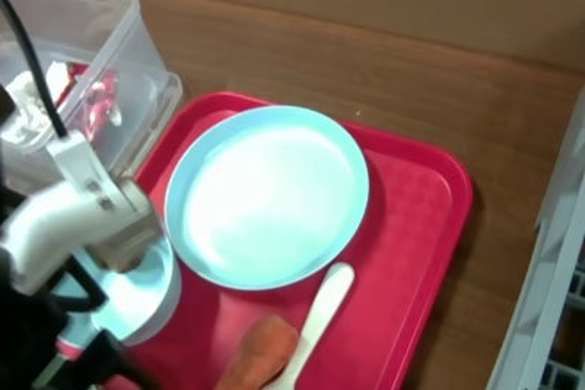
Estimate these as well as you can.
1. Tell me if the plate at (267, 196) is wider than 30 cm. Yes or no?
no
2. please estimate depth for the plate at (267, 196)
43.2 cm, roughly.
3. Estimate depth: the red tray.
About 38.9 cm from the camera.
